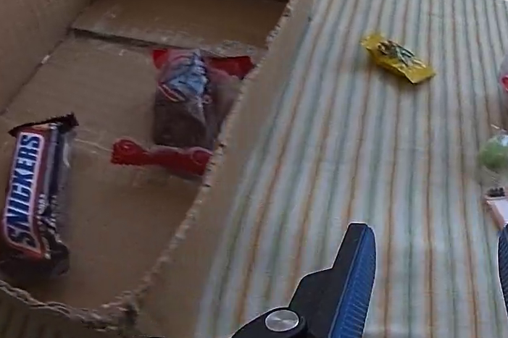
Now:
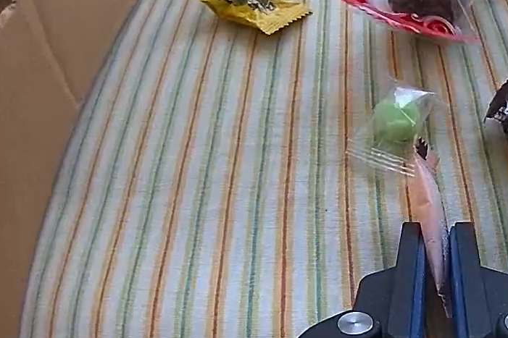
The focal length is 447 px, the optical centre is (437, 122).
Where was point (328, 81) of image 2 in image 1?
[450, 119]
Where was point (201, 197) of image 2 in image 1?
[374, 172]
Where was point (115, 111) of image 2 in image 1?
[301, 106]
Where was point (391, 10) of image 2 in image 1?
[498, 85]
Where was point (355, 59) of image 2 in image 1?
[466, 109]
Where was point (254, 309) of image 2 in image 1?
[412, 240]
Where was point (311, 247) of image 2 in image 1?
[444, 211]
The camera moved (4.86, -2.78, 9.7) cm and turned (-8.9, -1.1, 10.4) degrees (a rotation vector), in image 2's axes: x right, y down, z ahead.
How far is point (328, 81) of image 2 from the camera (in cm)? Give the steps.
Match in image 1: (450, 119)
Lens distortion: small
Without the rotation = (450, 119) rotated by (8.9, 1.1, -10.4) degrees = (452, 46)
Parallax in x = 452 - 328 = 124 px
Pixels from centre = 452 - 437 = 15 px
Depth = (focal length × move right - pixels from centre × move ahead) / parallax = (447 × 4.86 - 15 × 9.7) / 124 = (2172.42 - 145.5) / 124 = 2026.92 / 124 = 16.3 cm
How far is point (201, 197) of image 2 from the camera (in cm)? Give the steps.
Match in image 1: (374, 172)
Lens distortion: too large to triangulate
Depth by eye ≈ 12.4 cm
